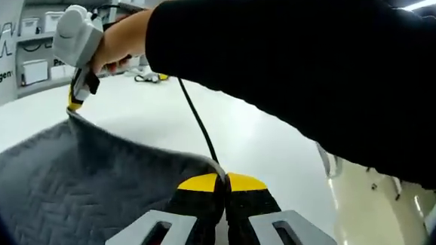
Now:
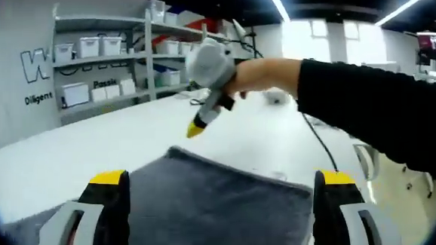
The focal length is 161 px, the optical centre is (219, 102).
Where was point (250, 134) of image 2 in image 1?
[180, 110]
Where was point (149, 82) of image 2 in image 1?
hidden
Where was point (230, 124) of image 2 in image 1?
[163, 100]
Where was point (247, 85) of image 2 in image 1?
moved
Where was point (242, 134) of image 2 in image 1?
[171, 110]
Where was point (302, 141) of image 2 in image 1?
[244, 123]
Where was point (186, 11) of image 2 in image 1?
out of view
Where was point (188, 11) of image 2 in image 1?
out of view
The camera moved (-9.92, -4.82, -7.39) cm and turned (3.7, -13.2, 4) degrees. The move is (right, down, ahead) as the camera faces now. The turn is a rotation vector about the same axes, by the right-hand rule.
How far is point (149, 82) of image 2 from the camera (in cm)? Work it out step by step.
In image 1: hidden, so can't triangulate
Estimated depth ≈ 227.8 cm
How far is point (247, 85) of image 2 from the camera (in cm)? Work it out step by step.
In image 1: it moved, so can't triangulate
Estimated depth ≈ 26.4 cm
